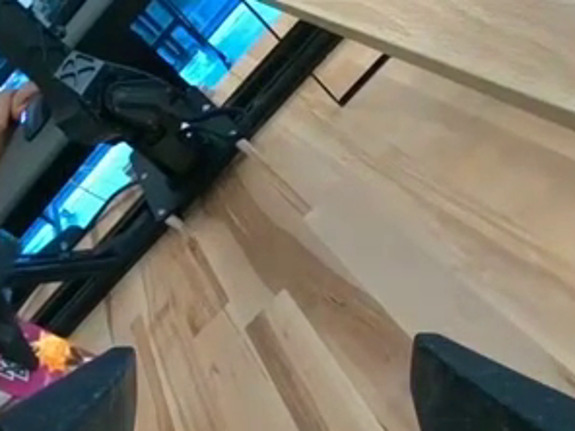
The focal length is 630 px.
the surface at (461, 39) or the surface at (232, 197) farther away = surface at (232, 197)
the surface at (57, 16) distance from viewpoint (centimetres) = 99.2
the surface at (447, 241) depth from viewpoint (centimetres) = 40.2
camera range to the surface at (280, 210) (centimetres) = 54.6
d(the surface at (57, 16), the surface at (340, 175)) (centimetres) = 69.0
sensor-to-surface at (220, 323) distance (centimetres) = 50.6
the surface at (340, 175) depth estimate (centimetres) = 51.9
